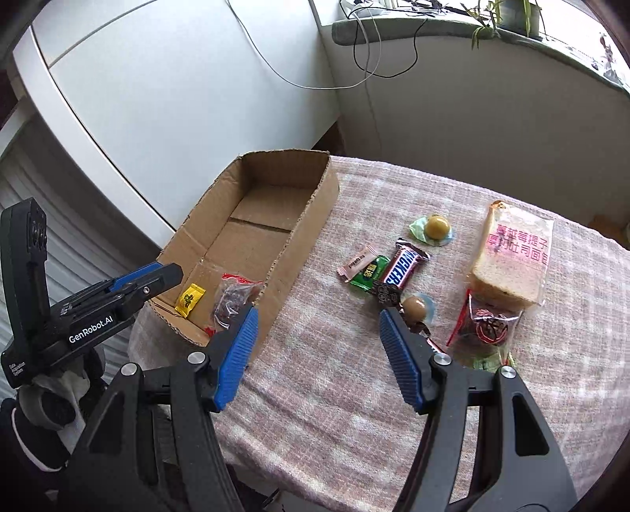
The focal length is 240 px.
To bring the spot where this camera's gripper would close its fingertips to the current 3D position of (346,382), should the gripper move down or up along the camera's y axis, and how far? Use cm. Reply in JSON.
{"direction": "down", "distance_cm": 8.4}

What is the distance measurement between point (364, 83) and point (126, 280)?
0.707 metres

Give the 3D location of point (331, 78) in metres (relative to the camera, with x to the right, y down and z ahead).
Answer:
(0.046, -0.515, 0.601)

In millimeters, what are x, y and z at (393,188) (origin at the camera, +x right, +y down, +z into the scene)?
(103, -82, 309)

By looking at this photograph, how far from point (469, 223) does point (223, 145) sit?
0.425 m

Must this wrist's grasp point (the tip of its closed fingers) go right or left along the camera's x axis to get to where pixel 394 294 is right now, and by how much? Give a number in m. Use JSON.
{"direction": "right", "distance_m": 0.064}

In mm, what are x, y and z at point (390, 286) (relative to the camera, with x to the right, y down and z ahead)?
(61, 30, 193)

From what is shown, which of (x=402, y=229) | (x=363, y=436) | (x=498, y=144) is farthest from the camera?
(x=498, y=144)

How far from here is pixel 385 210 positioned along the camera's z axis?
293mm

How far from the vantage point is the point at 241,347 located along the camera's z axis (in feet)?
0.291

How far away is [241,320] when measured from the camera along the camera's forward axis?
0.101 metres

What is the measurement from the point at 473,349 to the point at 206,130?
0.493 metres

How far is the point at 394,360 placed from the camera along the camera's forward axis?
87 millimetres

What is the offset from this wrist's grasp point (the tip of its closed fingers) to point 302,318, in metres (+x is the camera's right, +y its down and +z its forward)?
(-0.016, 0.034, 0.114)

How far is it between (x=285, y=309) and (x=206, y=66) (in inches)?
16.47

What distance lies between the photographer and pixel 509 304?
0.557 ft

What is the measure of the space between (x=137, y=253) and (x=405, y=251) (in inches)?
20.23

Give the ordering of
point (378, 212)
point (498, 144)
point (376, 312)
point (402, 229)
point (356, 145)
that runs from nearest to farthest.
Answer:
point (376, 312) → point (402, 229) → point (378, 212) → point (498, 144) → point (356, 145)

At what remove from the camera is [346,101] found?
0.651 metres

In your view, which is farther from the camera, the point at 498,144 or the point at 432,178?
the point at 498,144

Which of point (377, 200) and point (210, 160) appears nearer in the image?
point (377, 200)

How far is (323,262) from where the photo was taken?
27.7 centimetres

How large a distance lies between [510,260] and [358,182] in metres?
0.223

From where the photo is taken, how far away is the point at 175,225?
1.216 ft

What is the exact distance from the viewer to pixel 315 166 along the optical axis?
309mm

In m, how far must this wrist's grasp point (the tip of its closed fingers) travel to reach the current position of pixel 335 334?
0.108
